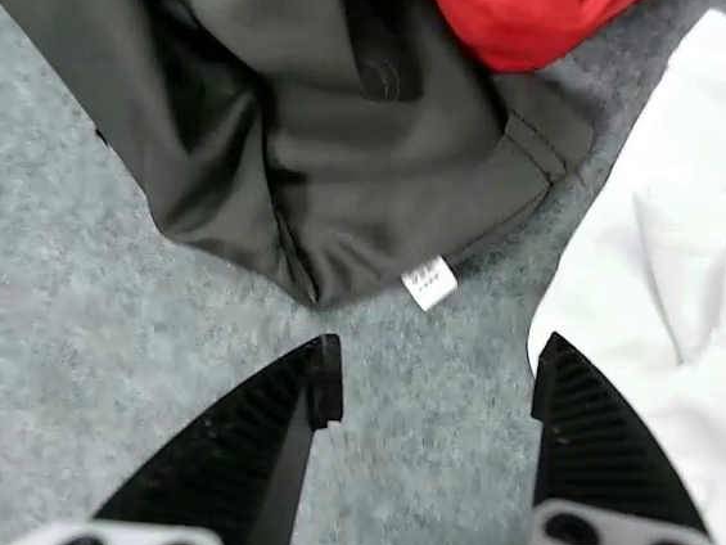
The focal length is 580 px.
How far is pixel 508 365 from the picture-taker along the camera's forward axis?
0.713ft

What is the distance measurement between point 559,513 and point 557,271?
0.469ft

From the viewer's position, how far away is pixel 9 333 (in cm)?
23.0

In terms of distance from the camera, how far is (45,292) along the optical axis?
226 millimetres

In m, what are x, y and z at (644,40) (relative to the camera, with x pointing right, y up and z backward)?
(0.096, 0.079, -0.197)

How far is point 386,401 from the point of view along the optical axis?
0.223 meters

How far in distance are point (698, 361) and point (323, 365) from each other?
0.499 feet

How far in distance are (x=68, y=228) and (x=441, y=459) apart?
166 millimetres

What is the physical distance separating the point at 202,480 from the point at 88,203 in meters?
0.163

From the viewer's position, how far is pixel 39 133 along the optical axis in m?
0.217

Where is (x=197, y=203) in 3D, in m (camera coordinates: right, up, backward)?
(-0.058, 0.024, -0.206)

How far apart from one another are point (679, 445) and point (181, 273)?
0.632 feet

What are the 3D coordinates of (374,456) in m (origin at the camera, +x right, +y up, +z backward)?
(0.004, -0.070, -0.226)

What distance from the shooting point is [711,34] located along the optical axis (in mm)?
191

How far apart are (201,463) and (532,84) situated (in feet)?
0.559

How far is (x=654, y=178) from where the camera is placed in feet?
0.664

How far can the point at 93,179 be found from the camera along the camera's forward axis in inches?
8.57

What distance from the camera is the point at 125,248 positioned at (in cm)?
21.6
